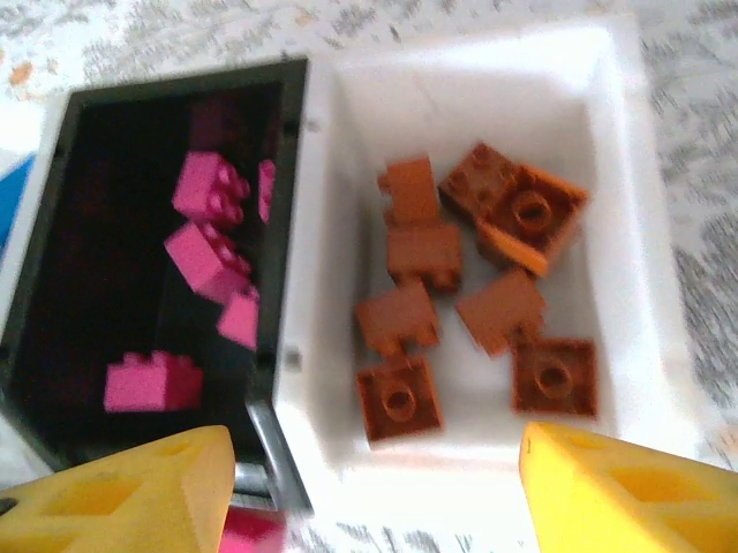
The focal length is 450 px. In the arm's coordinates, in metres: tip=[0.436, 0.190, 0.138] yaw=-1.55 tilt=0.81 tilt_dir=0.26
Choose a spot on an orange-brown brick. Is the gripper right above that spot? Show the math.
Orange-brown brick: at (396, 391)
Where the gripper would land: (439, 440)
Offset right in the image ~ -0.015 m
Offset up in the image ~ 0.020 m
Image right, in the arm's axes = (cos(yaw), sin(yaw)) = (cos(-1.55), sin(-1.55)) = (0.021, -1.000)
Image up, in the arm's axes = (-sin(yaw), cos(yaw)) = (1.000, 0.021)
Move = offset right * image right + offset up * image up = -0.015 * (0.021, -1.000) + 0.020 * (1.000, 0.021) = (0.020, 0.015) m
Target = tip + move = (0.436, 0.190) + (0.020, 0.015) = (0.456, 0.205) m
Distance to move = sqrt(0.020**2 + 0.015**2) = 0.025 m
Lined up (within 0.02 m)? 0.025 >= 0.02, so no
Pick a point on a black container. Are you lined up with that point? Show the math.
Black container: at (100, 294)
Where the gripper would land: (439, 440)
Offset right in the image ~ -0.154 m
Offset up in the image ~ 0.068 m
Image right, in the arm's axes = (cos(yaw), sin(yaw)) = (cos(-1.55), sin(-1.55)) = (0.021, -1.000)
Image up, in the arm's axes = (-sin(yaw), cos(yaw)) = (1.000, 0.021)
Move = offset right * image right + offset up * image up = -0.154 * (0.021, -1.000) + 0.068 * (1.000, 0.021) = (0.065, 0.155) m
Target = tip + move = (0.436, 0.190) + (0.065, 0.155) = (0.501, 0.345) m
Distance to move = sqrt(0.065**2 + 0.155**2) = 0.168 m
Lined up (within 0.02 m)? 0.168 >= 0.02, so no
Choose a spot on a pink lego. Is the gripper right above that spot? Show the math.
Pink lego: at (163, 383)
Where the gripper would land: (439, 440)
Offset right in the image ~ -0.121 m
Offset up in the image ~ 0.027 m
Image right, in the arm's axes = (cos(yaw), sin(yaw)) = (cos(-1.55), sin(-1.55)) = (0.021, -1.000)
Image up, in the arm's axes = (-sin(yaw), cos(yaw)) = (1.000, 0.021)
Move = offset right * image right + offset up * image up = -0.121 * (0.021, -1.000) + 0.027 * (1.000, 0.021) = (0.024, 0.122) m
Target = tip + move = (0.436, 0.190) + (0.024, 0.122) = (0.460, 0.312) m
Distance to move = sqrt(0.024**2 + 0.122**2) = 0.124 m
Lined up (within 0.02 m)? 0.124 >= 0.02, so no
